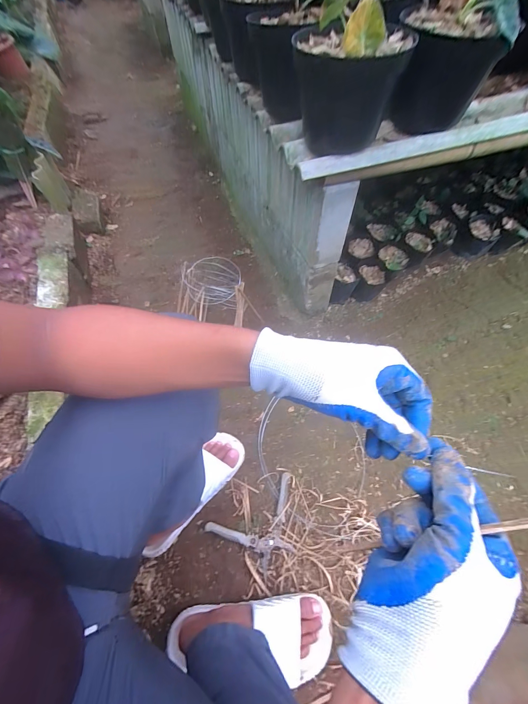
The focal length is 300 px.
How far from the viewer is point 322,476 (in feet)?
2.22

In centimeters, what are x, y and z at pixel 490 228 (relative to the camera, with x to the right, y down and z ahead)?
(67.3, -36.7, 87.7)

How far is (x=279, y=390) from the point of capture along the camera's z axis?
26.0cm

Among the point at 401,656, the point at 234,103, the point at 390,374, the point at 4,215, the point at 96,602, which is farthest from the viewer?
the point at 4,215

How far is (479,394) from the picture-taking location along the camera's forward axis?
73.8cm

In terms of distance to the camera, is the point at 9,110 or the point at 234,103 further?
the point at 9,110

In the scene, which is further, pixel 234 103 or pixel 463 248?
pixel 463 248

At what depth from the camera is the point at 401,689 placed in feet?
0.51

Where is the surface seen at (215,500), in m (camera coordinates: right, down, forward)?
(-0.108, 0.331, 0.659)

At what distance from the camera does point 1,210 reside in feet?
3.37

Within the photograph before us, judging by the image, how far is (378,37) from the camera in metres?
0.37

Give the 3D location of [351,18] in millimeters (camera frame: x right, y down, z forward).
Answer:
(108, -411, 364)

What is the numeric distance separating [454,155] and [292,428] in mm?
635

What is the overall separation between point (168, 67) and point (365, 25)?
1735 millimetres

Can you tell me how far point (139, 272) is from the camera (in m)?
1.00

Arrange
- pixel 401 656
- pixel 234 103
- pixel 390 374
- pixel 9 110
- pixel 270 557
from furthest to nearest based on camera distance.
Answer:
pixel 9 110 → pixel 234 103 → pixel 270 557 → pixel 390 374 → pixel 401 656

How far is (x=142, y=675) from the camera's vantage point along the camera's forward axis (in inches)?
12.00

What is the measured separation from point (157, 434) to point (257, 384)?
197 mm

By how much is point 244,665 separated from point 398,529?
14.36 inches

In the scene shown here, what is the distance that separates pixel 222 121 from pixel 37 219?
2.256ft

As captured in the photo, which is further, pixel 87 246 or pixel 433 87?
pixel 87 246

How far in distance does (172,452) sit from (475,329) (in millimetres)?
856

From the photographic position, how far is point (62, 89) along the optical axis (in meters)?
1.66
